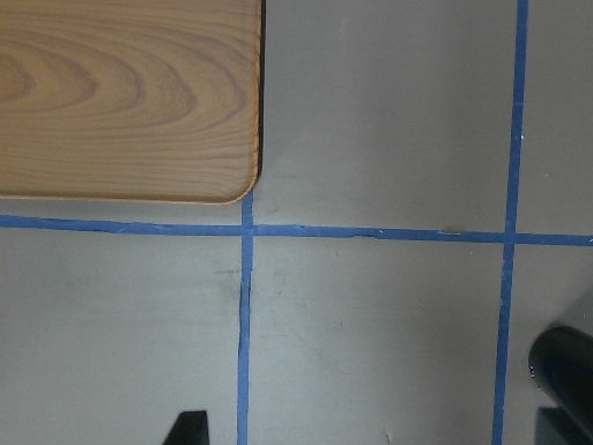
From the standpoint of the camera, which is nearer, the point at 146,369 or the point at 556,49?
the point at 556,49

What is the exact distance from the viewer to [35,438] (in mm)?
526

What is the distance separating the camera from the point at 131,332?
0.512 meters

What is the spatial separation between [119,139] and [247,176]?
122 millimetres

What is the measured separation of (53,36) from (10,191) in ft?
0.480

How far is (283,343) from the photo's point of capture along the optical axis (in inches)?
19.79

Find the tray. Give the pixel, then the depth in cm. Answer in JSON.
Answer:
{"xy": [103, 73], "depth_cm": 49.6}

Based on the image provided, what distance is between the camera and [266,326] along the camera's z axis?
503 mm

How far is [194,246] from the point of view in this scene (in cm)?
50.2

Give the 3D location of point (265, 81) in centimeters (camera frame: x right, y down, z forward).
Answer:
(-2.8, -12.8, 48.8)

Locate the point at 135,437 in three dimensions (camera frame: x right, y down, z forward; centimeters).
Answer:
(-15.3, 20.6, 51.9)

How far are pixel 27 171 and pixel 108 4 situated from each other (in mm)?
169

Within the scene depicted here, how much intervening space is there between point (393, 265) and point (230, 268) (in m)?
0.151

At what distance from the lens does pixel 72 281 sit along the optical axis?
51.3 cm

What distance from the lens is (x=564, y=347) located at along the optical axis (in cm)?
44.6

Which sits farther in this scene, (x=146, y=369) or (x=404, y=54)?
(x=146, y=369)

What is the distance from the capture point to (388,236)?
49.0 cm
